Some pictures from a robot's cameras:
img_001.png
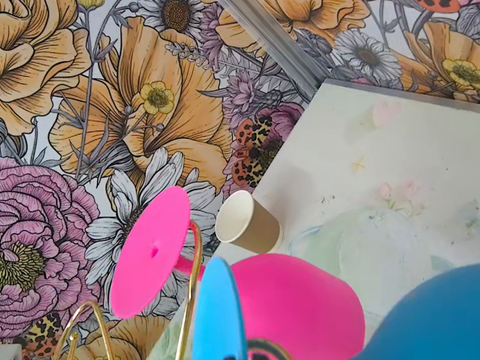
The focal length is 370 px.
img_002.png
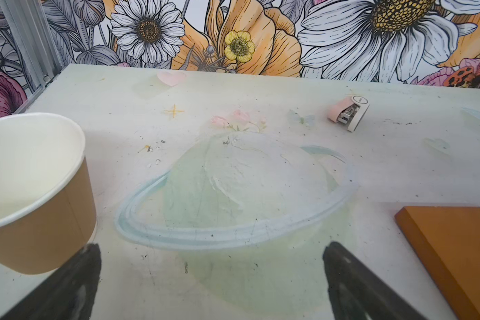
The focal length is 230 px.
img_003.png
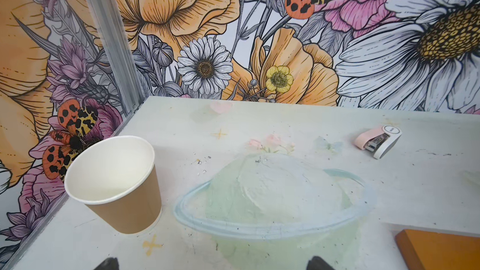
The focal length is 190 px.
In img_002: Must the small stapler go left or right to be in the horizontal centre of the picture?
left
